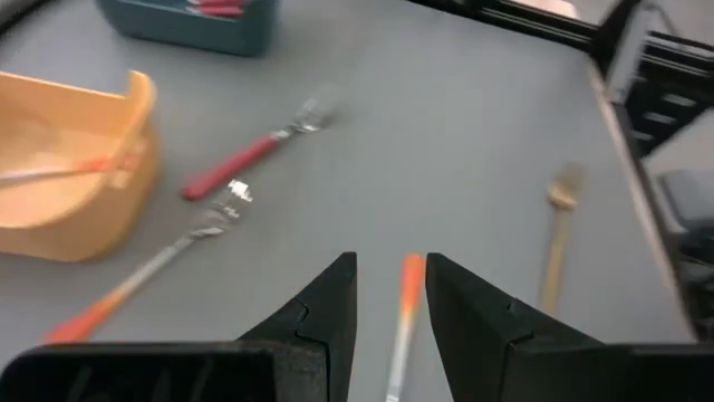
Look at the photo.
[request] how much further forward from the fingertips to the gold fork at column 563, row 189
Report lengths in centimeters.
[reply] Roughly 27.5 centimetres.
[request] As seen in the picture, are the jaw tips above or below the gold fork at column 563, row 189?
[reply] The jaw tips appear below the gold fork at column 563, row 189 in the picture.
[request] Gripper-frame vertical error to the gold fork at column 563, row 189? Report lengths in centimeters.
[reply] It's 6.2 centimetres down.
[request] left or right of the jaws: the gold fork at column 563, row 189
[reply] Right, I think.
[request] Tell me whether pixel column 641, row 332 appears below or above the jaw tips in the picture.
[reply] In the picture, pixel column 641, row 332 is below the jaw tips.
